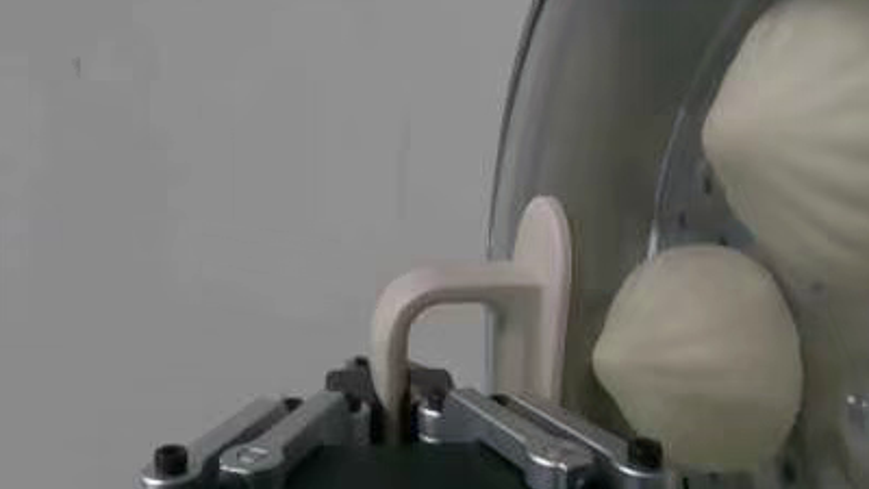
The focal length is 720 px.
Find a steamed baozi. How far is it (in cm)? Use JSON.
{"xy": [696, 355], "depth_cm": 22.2}
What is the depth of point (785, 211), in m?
0.163
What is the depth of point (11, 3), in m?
0.458
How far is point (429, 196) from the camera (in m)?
0.490
